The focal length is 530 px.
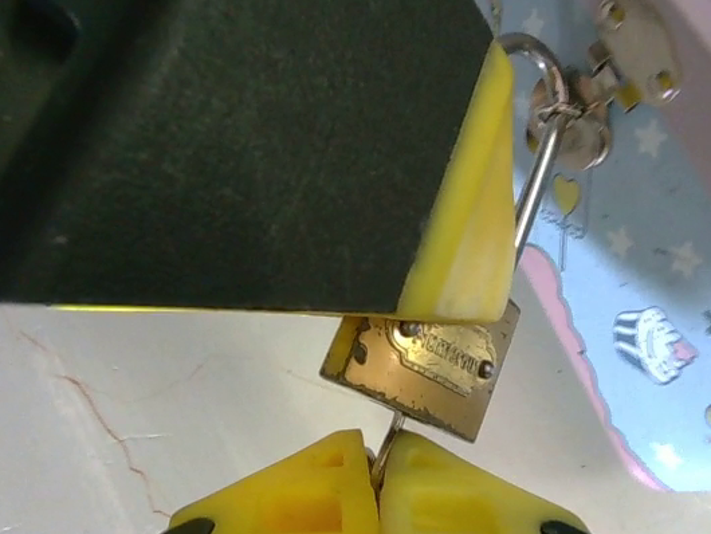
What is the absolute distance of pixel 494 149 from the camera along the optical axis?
0.06 metres

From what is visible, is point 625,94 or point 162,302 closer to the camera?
point 162,302

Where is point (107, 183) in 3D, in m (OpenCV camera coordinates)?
(-0.018, -0.006, 0.039)

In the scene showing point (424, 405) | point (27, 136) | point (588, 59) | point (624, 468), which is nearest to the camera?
point (27, 136)

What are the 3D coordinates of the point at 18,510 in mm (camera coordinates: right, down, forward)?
(-94, 68, 148)

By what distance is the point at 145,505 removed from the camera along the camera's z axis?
14.8 cm

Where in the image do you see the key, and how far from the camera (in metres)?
(395,434), 0.089 metres

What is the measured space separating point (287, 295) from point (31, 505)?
0.15 m

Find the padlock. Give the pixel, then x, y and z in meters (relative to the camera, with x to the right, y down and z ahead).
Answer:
(424,365), at (0.011, 0.015, 0.080)

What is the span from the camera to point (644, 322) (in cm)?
11.6

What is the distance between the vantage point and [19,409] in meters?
0.16

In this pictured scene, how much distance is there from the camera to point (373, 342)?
0.08 m

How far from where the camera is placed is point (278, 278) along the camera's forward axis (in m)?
0.05

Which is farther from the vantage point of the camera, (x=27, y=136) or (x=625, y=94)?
(x=625, y=94)

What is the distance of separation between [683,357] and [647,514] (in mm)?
66

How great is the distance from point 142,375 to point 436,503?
11.6 centimetres

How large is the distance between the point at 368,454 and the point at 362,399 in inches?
2.97

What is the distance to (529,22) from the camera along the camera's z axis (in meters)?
0.12

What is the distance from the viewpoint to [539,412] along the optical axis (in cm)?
15.7
